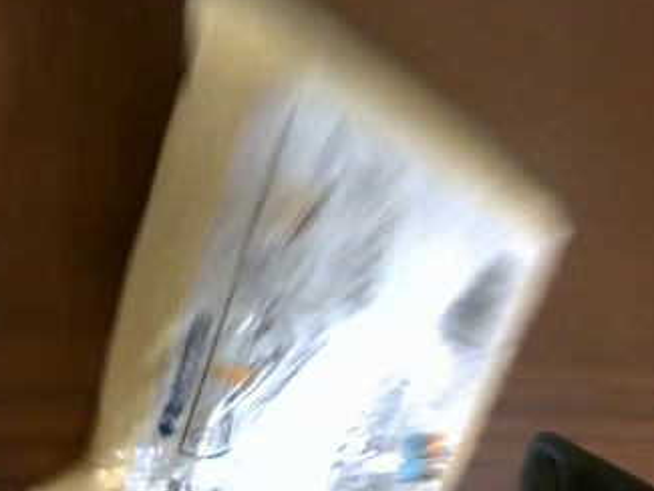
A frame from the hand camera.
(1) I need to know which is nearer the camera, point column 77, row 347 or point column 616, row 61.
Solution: point column 77, row 347
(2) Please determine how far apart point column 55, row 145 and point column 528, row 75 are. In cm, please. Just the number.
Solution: 14.1
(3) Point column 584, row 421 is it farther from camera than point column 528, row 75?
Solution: Yes.
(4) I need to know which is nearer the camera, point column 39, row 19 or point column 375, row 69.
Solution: point column 39, row 19
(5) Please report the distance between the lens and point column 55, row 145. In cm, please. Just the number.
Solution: 13.1
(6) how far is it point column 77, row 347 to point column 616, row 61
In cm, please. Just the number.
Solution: 18.9
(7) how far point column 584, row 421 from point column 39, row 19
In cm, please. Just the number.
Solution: 22.2
